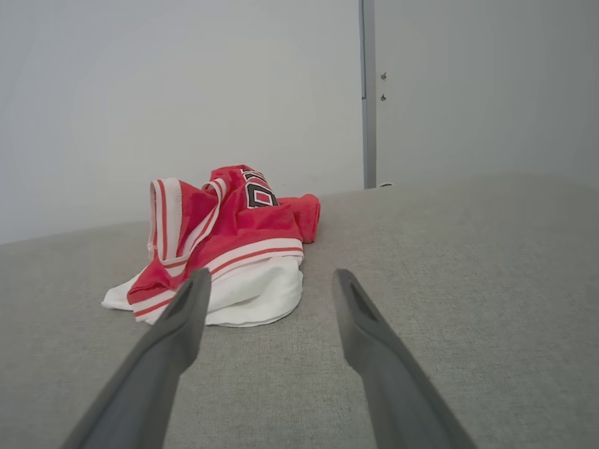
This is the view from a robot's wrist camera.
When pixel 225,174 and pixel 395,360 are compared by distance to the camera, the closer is pixel 395,360.
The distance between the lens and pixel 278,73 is 54.4 cm.
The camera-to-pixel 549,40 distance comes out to 59.1 cm.
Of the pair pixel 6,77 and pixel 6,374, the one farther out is pixel 6,77.
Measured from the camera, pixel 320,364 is 21.3 cm away.
